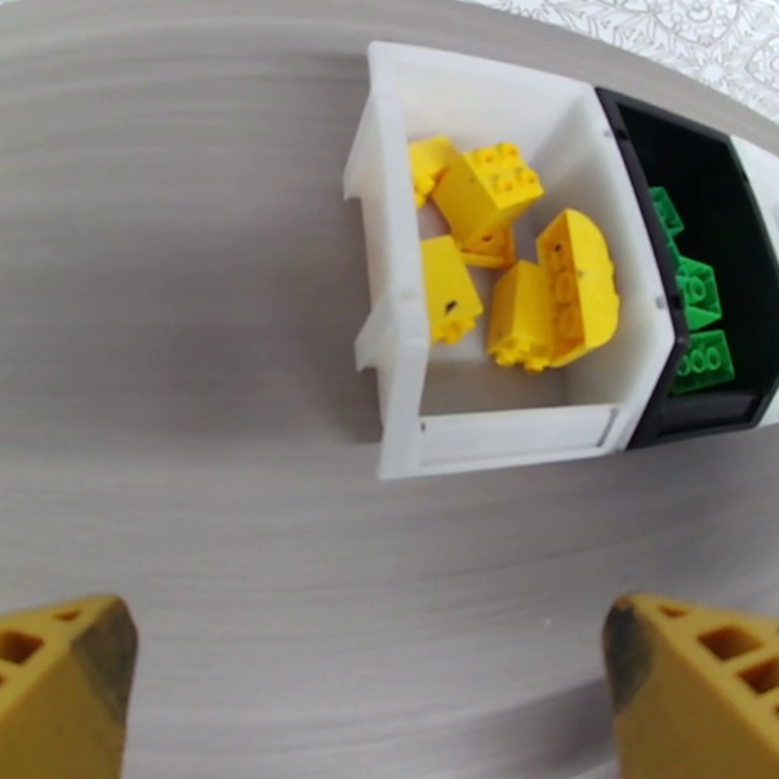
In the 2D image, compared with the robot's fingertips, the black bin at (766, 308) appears higher.
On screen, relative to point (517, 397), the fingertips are lower.
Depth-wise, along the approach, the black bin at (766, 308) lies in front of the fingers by 17.3 centimeters.
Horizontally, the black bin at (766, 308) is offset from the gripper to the right.
